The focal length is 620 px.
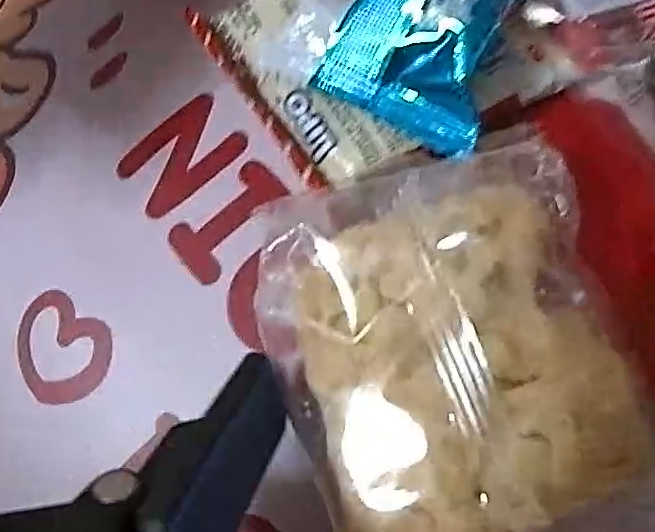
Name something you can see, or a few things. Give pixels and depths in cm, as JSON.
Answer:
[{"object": "rice cake", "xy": [470, 407], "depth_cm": 9.9}]

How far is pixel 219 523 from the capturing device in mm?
86

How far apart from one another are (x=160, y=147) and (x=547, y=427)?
4.53 inches

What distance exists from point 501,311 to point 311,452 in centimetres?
4.4

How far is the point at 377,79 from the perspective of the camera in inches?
4.76

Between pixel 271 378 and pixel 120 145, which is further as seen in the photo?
pixel 120 145

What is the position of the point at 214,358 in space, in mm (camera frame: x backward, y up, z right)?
(-140, -21, -27)

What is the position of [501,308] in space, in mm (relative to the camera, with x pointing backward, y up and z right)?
(-103, -8, 30)

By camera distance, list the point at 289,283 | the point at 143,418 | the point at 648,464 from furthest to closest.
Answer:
the point at 143,418
the point at 289,283
the point at 648,464

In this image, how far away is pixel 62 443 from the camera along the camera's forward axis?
0.142 metres

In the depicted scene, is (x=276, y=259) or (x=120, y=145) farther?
(x=120, y=145)

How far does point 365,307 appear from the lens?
0.107m

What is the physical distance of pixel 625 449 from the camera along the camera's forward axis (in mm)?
93

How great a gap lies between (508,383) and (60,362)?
0.111m

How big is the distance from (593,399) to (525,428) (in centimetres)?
1.3

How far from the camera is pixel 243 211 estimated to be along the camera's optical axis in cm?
14.7

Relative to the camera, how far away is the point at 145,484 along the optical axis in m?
0.080

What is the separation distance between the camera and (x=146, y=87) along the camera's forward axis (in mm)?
160
